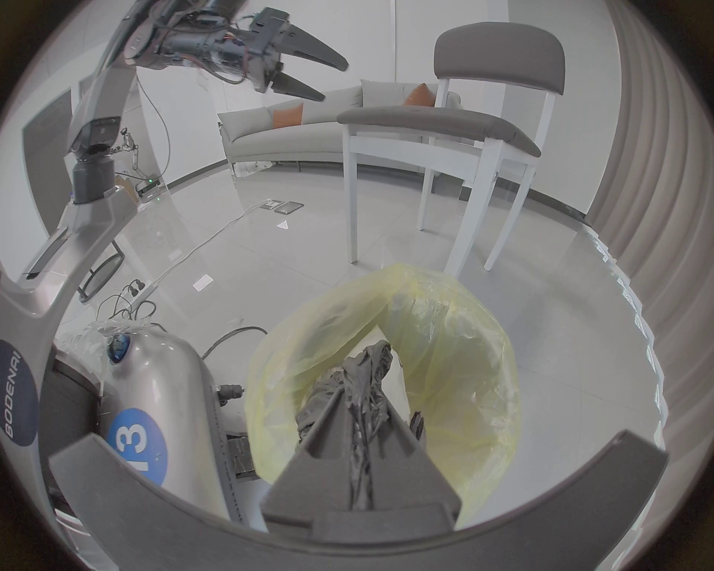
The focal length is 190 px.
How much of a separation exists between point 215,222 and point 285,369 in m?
1.170

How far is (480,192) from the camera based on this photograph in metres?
0.221

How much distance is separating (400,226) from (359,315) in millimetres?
683

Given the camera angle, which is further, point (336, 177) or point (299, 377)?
point (336, 177)

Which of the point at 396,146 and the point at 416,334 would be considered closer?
the point at 416,334

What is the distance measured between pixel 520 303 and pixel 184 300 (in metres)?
1.126

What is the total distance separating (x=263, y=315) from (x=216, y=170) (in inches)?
121.22

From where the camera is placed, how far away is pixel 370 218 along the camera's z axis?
867 millimetres

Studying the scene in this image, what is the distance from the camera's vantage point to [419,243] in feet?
2.343

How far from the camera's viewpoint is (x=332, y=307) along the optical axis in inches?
8.32

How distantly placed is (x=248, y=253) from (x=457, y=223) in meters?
0.940

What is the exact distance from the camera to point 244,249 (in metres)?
0.728

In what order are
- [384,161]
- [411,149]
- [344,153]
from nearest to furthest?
[411,149] → [344,153] → [384,161]

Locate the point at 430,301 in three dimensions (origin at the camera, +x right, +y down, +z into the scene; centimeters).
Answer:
(8.5, 1.8, 21.4)

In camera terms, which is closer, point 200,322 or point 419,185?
point 200,322

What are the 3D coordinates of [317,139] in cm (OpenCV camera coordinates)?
(-29.6, -112.1, 124.5)

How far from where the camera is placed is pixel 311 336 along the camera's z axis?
0.191 m

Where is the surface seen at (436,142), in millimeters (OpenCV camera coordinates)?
(123, -221, 242)

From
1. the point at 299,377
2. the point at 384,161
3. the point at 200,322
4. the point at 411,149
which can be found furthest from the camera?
the point at 384,161

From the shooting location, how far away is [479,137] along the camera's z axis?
17.7 cm

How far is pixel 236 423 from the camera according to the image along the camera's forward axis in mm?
312

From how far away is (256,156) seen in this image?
1.627m

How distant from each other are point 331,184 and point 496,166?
123.9 cm
